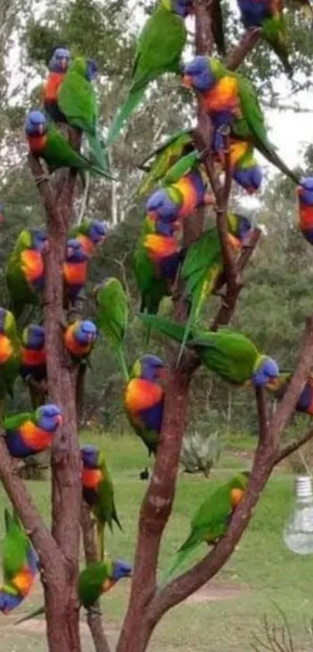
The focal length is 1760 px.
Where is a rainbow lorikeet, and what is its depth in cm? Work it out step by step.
Location: (207, 266)
Edge pixels: (178, 362), (234, 213)
Span in the image = √((234 - 178)² + (362 - 213)²) = 159 px
Actual span ≈ 26.6 cm
Distance = focal length × actual span / span in the image = 1760 × 26.6 / 159 = 294.4 cm
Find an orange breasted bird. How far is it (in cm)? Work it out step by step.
Location: (99, 492)
Edge pixels: (91, 446), (102, 559)
Span in the image = √((102 - 91)² + (559 - 446)²) = 114 px
Actual span ≈ 20.6 cm
Distance = focal length × actual span / span in the image = 1760 × 20.6 / 114 = 318.0 cm
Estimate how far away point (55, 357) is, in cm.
305.8
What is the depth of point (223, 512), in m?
3.00
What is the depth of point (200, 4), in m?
3.03
